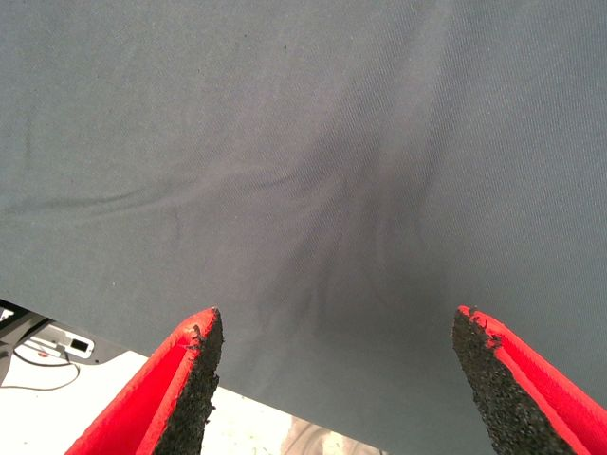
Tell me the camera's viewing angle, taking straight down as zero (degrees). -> 21
